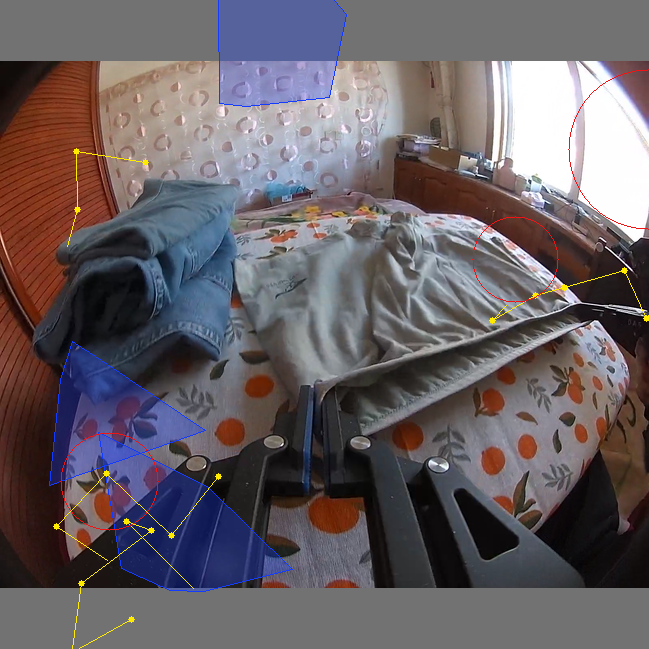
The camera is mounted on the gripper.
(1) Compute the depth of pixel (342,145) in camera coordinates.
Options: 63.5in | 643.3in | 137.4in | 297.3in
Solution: 63.5in
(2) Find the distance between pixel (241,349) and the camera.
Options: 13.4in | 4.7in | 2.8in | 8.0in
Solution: 8.0in
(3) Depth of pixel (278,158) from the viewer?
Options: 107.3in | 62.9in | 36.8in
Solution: 62.9in
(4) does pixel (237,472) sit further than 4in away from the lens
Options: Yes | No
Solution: No
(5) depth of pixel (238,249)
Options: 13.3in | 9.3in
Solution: 13.3in
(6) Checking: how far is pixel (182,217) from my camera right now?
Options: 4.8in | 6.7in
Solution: 6.7in
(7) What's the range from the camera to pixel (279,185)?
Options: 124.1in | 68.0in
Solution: 68.0in
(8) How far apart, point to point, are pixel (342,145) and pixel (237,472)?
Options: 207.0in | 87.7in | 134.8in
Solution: 87.7in
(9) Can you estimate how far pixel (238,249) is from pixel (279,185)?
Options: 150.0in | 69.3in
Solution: 69.3in
